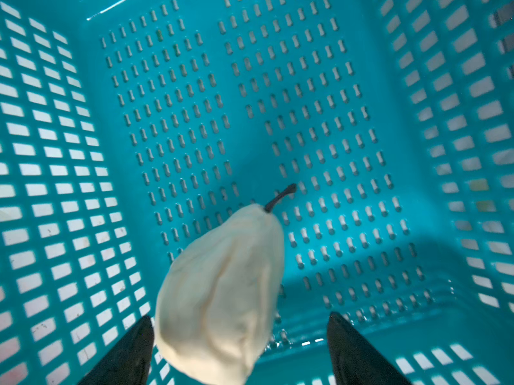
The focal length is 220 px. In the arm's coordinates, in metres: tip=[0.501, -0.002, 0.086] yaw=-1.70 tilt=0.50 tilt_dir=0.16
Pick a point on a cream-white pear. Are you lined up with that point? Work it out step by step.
Cream-white pear: at (220, 293)
Spot straight below the gripper: (234, 323)
Gap right in the image ≈ -0.007 m
Gap up in the image ≈ 0.011 m
Image right, in the arm's axes = (cos(yaw), sin(yaw)) = (cos(-1.70), sin(-1.70)) = (-0.129, -0.992)
Image up, in the arm's axes = (-sin(yaw), cos(yaw)) = (0.992, -0.129)
Move = gap right × image right + gap up × image up = -0.007 × (-0.129, -0.992) + 0.011 × (0.992, -0.129) = (0.012, 0.006) m
Goal = tip + move = (0.501, -0.002) + (0.012, 0.006) = (0.513, 0.004) m
Length of the move = √(0.012² + 0.006²) = 0.013 m
Lined up (within 0.02 m)? 0.013 < 0.02, so yes
